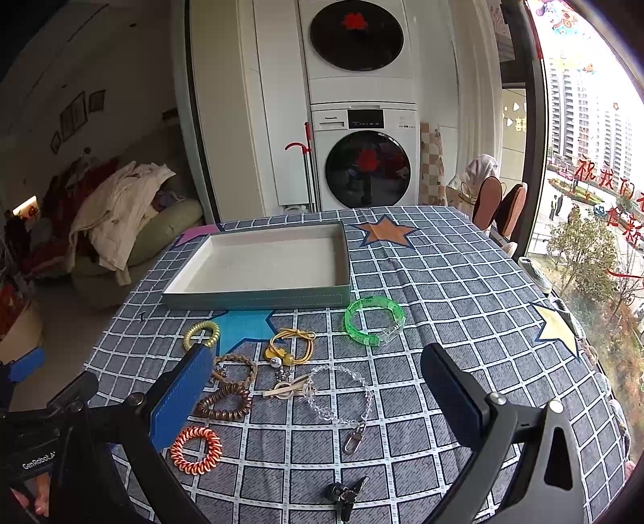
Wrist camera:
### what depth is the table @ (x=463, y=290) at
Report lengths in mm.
323

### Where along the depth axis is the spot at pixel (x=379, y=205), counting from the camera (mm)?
1397

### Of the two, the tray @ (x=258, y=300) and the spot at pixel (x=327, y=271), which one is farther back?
spot at pixel (x=327, y=271)

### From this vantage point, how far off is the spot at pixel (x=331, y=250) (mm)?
451

